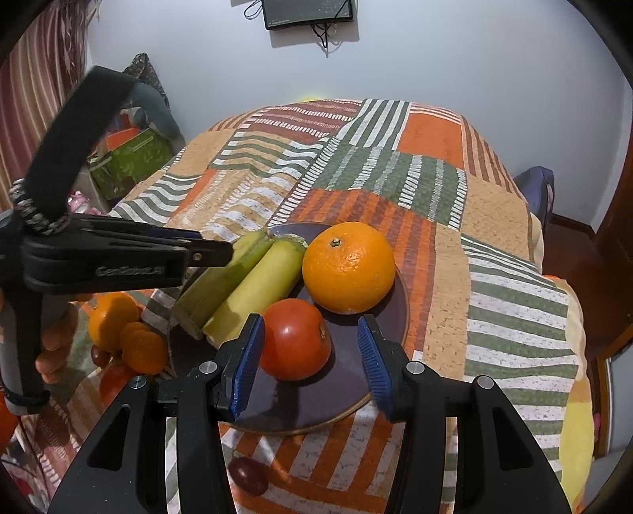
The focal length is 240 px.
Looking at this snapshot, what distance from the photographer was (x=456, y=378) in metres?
0.131

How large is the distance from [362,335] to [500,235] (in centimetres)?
28.0

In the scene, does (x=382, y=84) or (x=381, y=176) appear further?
(x=382, y=84)

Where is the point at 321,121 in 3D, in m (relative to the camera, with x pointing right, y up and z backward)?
(0.024, 0.271, -0.417)

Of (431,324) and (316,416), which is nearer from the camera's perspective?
(316,416)

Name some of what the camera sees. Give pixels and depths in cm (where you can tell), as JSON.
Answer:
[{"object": "dark purple plate", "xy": [352, 395], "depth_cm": 12.8}, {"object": "red tomato", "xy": [295, 340], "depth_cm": 12.8}, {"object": "dark red grape-like fruit", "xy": [249, 475]}]

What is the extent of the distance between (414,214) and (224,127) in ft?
1.310

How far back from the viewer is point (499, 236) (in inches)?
9.89

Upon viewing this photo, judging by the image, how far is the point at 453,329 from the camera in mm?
157

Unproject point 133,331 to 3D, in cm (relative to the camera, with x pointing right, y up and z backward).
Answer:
(-14.4, -5.7, -15.6)

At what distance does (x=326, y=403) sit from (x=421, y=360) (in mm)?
71

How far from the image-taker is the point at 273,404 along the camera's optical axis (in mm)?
135

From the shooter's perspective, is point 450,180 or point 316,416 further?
point 450,180

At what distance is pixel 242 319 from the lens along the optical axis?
16.1 cm

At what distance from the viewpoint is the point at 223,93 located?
105.2cm

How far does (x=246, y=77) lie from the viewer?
97.3 centimetres

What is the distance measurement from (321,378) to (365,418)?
3.9 cm

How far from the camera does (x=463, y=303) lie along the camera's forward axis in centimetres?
16.9
